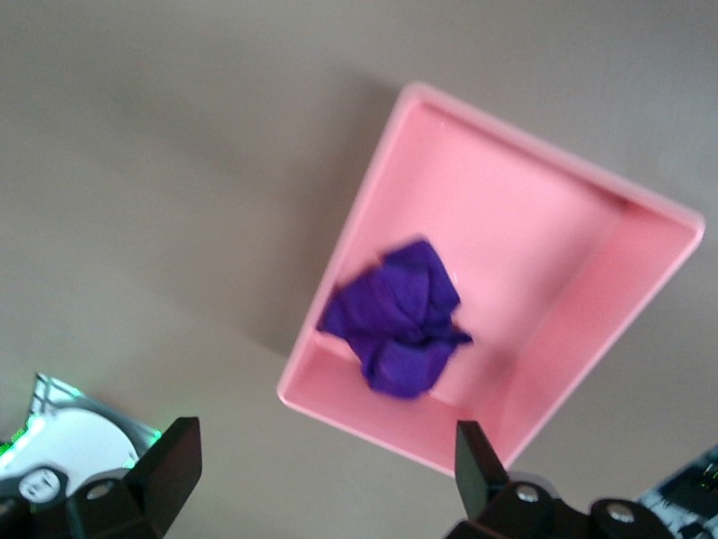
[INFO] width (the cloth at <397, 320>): 5.4 in
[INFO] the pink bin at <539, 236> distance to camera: 17.3 in
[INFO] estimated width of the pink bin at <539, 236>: 10.0 in
